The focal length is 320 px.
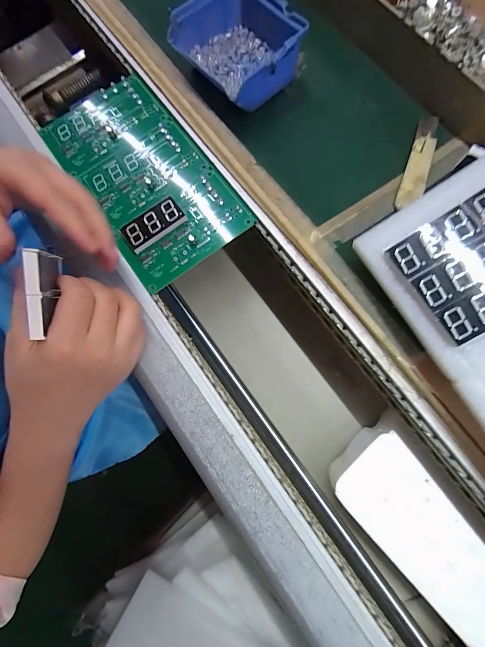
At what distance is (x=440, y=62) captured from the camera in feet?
0.918

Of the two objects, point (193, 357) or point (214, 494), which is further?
point (193, 357)

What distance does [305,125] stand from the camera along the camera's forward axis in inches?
13.31

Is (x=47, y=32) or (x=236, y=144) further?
(x=47, y=32)

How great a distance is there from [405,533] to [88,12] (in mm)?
651

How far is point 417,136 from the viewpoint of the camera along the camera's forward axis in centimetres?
30.4

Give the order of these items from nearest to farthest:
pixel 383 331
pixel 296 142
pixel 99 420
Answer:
pixel 383 331, pixel 296 142, pixel 99 420

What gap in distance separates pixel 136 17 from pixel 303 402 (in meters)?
0.476

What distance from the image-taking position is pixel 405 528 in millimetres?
290

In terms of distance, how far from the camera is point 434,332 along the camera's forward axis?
0.232 metres

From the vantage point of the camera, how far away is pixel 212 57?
1.075 ft

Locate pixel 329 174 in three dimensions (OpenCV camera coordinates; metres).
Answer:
(0.100, -0.172, 0.365)

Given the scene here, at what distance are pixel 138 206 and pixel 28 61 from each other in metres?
0.485

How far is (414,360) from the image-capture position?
0.852ft

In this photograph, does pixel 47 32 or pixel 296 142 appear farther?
pixel 47 32

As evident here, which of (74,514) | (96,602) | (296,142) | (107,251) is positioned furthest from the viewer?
(74,514)

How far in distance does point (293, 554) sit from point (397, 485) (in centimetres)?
12.5

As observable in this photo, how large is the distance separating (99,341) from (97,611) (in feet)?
2.125

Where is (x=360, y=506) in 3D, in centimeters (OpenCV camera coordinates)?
(10.9, 17.0, 29.4)

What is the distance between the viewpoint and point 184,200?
0.317 metres

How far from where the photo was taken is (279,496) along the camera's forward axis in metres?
0.251

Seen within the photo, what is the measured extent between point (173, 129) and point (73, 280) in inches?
8.28

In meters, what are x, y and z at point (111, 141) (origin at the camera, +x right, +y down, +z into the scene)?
(-0.140, -0.195, 0.340)
